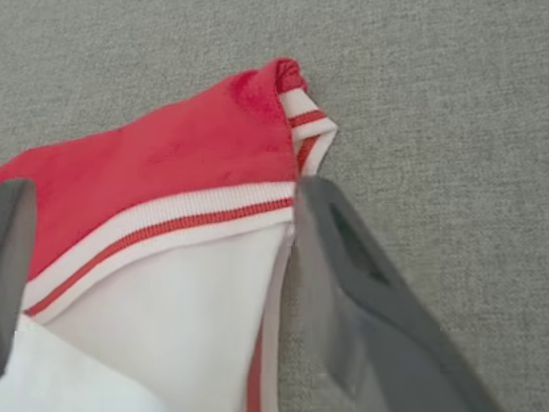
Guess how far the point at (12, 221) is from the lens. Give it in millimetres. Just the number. 90
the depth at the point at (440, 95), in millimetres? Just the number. 196
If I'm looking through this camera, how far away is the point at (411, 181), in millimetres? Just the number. 184
